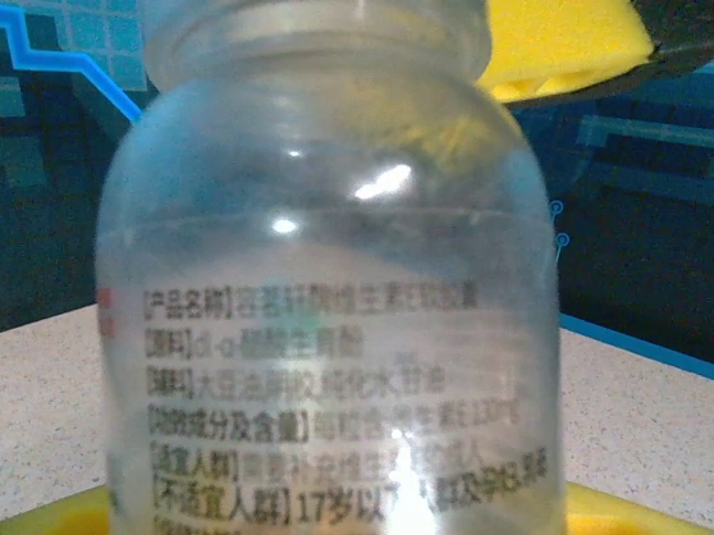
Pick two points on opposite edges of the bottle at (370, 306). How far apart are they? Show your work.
Physical size ≈ 5.3 cm
Opposite edges: (101, 317), (557, 300)
Size in pixels = √((557 − 101)² + (317 − 300)²) = 456 px
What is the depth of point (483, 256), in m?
0.053
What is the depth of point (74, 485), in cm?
33.6
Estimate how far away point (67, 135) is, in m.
0.497
